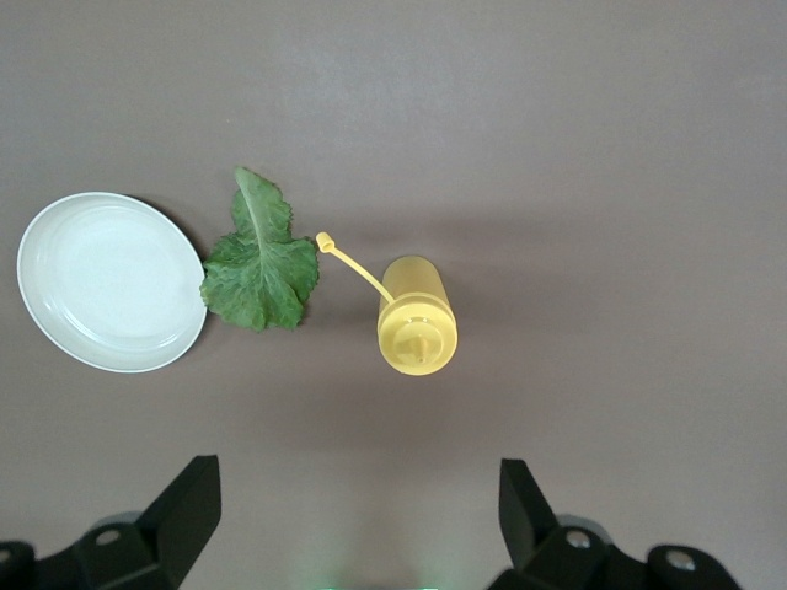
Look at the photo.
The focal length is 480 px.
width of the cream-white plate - 19 cm
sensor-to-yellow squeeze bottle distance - 36 cm
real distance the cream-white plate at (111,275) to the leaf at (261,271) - 17 cm
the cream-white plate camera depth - 52 cm
